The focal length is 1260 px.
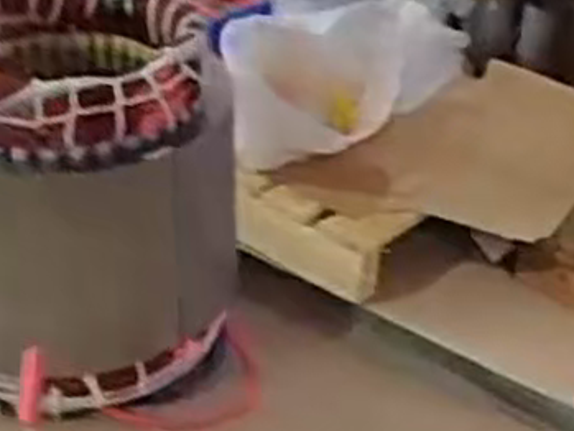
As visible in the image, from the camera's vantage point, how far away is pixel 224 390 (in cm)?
60.1

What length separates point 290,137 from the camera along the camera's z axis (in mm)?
1829

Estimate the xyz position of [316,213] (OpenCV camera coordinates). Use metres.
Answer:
(0.045, -0.004, 1.912)

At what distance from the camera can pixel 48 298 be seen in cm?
54.7

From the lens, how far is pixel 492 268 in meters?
1.877

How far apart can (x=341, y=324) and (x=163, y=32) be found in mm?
170

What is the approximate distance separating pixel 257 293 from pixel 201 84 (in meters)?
0.132

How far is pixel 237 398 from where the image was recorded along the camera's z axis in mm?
600

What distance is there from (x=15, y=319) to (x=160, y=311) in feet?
0.203

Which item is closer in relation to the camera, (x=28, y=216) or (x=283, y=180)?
(x=28, y=216)

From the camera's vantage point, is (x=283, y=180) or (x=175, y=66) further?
(x=283, y=180)

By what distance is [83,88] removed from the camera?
1.638 ft

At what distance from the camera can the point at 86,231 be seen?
522 millimetres

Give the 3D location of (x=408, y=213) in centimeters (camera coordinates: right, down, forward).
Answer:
(18.4, -0.4, 190.4)

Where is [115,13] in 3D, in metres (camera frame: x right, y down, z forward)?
(-0.080, -0.094, 0.594)

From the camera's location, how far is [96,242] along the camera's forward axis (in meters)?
0.525

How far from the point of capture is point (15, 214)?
519 mm

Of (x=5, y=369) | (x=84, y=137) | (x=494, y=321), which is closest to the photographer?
(x=84, y=137)

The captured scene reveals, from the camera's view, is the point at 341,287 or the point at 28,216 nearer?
the point at 28,216

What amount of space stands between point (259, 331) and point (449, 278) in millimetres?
1257

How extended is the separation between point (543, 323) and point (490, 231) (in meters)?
0.191

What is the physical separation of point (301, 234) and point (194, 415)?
1.315 m

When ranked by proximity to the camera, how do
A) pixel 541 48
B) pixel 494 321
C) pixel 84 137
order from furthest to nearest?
pixel 541 48 → pixel 494 321 → pixel 84 137
